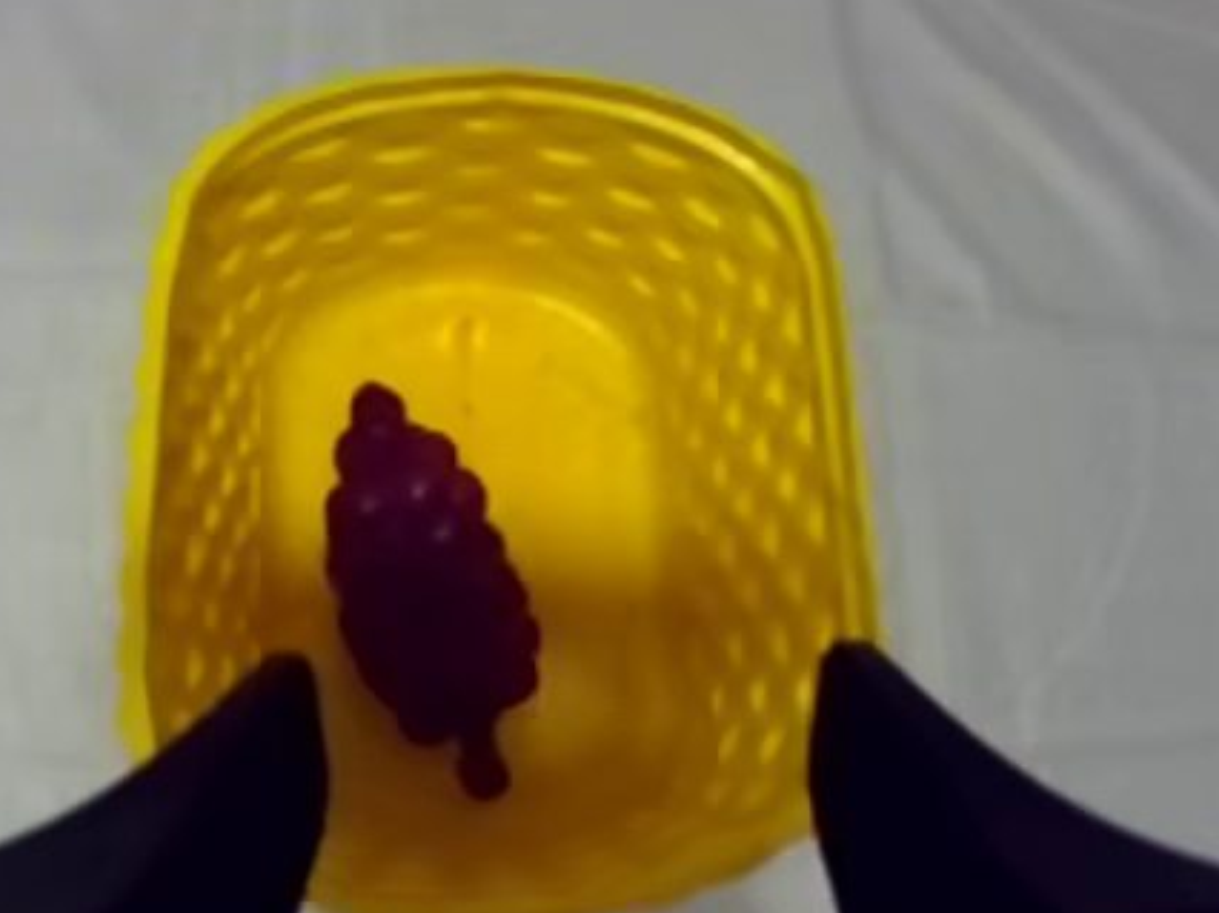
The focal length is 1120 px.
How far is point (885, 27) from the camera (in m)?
0.454
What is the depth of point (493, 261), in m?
0.361
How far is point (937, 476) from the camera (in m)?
0.394
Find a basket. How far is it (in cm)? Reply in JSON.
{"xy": [476, 104], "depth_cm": 29.3}
